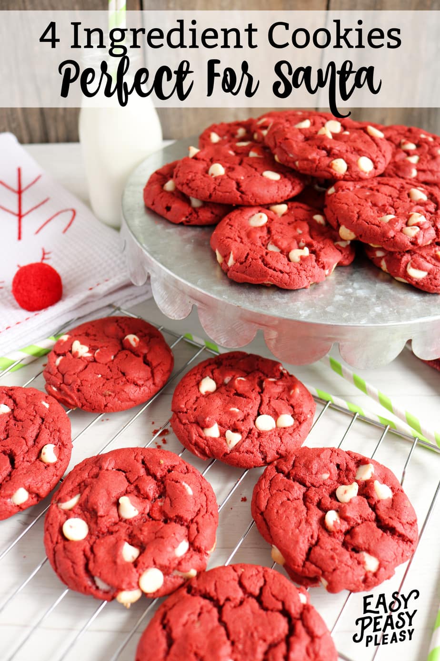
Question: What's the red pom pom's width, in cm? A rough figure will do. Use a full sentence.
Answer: The span of the red pom pom from edge to edge is 3 cm.

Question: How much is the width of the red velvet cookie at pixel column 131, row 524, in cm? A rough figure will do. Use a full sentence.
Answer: A gripper closing on the red velvet cookie at pixel column 131, row 524 needs an opening of about 7 cm.

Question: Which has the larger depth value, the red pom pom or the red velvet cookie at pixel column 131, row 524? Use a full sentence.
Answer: Comparing the red pom pom with the red velvet cookie at pixel column 131, row 524, the object at greater depth is the red pom pom.

